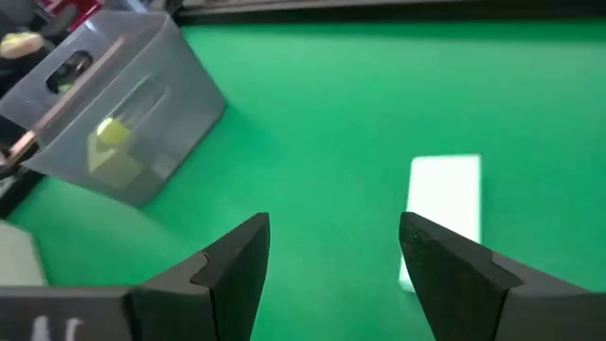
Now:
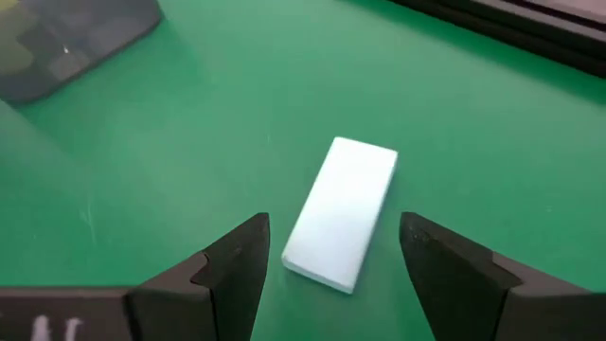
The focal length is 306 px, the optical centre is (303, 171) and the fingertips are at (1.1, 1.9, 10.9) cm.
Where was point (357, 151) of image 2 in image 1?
[438, 164]
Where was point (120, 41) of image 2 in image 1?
[199, 134]
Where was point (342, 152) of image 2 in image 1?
[424, 169]
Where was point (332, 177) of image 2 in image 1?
[424, 196]
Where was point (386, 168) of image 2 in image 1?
[472, 172]
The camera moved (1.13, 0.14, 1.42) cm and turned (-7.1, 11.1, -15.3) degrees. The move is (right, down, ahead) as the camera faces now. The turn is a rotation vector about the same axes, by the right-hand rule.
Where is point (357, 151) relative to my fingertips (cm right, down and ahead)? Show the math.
Match in image 1: (438, 164)
Lens distortion: small
Corrected for the turn = (438, 164) rotated by (7.1, -11.1, 15.3) degrees = (375, 154)
Disparity in x = 375 − 357 = 18 px
Pixels from centre = 375 − 303 = 72 px
Depth = (focal length × move right − pixels from centre × move ahead) ÷ disparity = (306 × 1.13 − 72 × 1.42) ÷ 18 = (345.78 − 102.24) ÷ 18 = 243.54 ÷ 18 = 13.5 cm
Right of the camera = (x − centre x) × depth ÷ focal length = (357 − 303) × 13.5 ÷ 306 = 2.4 cm
Down from the camera = (y − centre y) × depth ÷ focal length = (151 − 171) × 13.5 ÷ 306 = -0.9 cm
Offset = (right, down, depth) − fingertips = (2.4, -0.9, 13.5) − (1.1, 1.9, 10.9) = (1.3, -2.8, 2.6) cm
Between the fingers? no
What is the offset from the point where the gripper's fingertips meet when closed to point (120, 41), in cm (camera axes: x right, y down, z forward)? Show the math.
Match in image 1: (199, 134)
Lens distortion: small, but there's too little parallax to triangulate reliably
Depth ≈ 20.2 cm
Right of the camera ≈ -12.2 cm
Down from the camera ≈ -8.7 cm
Offset = (right, down, depth) − fingertips = (-12.2, -8.7, 20.2) − (1.1, 1.9, 10.9) = (-13.3, -10.6, 9.3) cm
Between the fingers? no
